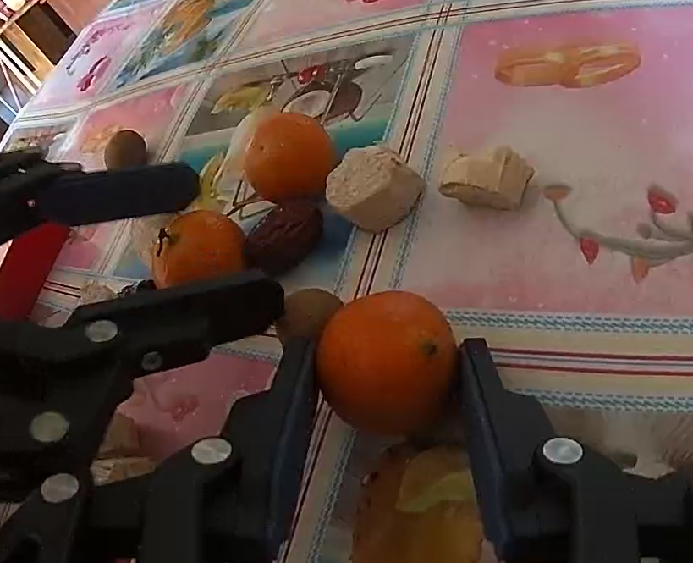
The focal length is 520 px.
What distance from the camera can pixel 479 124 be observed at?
0.545ft

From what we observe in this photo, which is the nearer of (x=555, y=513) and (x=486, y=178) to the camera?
(x=555, y=513)

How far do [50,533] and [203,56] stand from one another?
30.0 cm

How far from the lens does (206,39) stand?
0.312 metres

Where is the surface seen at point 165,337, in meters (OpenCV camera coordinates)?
(-0.041, 0.013, 0.115)

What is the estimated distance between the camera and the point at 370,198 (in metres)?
0.152

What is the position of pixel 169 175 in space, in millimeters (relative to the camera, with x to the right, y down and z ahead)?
(-64, -36, 177)

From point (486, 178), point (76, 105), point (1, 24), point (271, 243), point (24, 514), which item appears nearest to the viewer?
point (24, 514)

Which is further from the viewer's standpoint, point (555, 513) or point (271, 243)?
point (271, 243)

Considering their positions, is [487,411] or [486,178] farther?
[486,178]

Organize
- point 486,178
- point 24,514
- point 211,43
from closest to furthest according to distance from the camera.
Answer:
point 24,514 < point 486,178 < point 211,43

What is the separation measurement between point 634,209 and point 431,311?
2.58 inches

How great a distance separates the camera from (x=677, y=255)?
0.115 m

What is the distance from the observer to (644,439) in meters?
0.100

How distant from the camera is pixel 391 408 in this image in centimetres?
10.9

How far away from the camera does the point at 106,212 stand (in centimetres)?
16.9

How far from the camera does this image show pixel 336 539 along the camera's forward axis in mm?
123

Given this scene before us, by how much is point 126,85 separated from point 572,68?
12.24 inches

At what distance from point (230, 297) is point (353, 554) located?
0.234 ft

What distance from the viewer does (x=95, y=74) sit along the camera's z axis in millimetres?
399

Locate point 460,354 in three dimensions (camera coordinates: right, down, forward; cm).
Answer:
(2.5, 1.6, 11.3)

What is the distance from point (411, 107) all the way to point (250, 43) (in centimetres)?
14.0

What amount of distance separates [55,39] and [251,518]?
2339 millimetres
